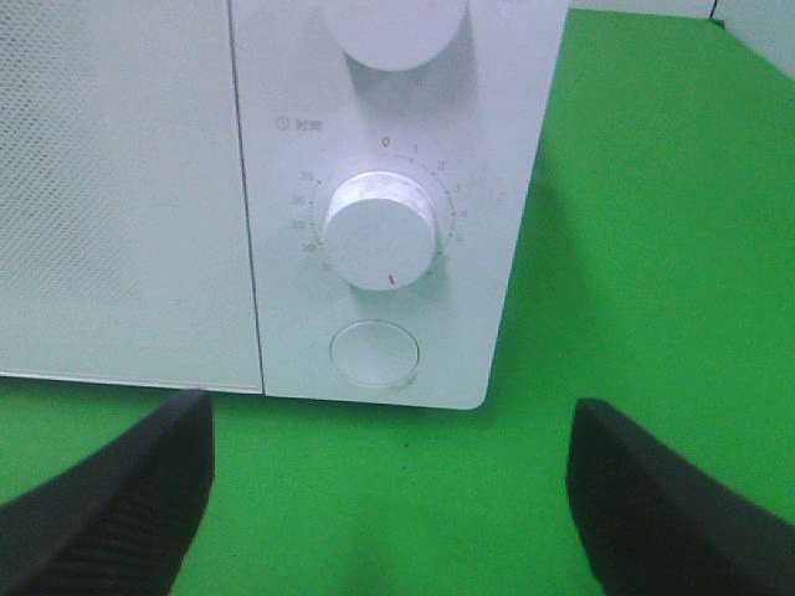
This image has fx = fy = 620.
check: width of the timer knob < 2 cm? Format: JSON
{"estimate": false}
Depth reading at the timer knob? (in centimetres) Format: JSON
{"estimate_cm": 19.3}
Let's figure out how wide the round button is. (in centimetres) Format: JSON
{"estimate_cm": 3.5}
